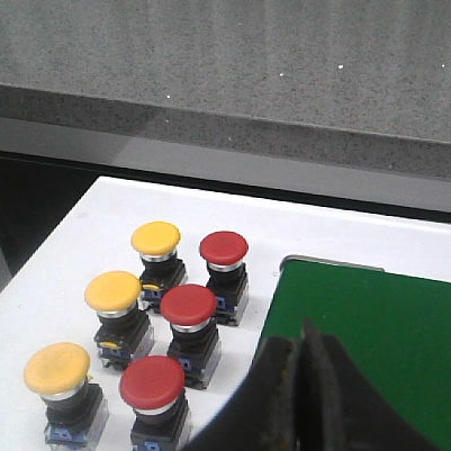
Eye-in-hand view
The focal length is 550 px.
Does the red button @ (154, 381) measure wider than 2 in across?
No.
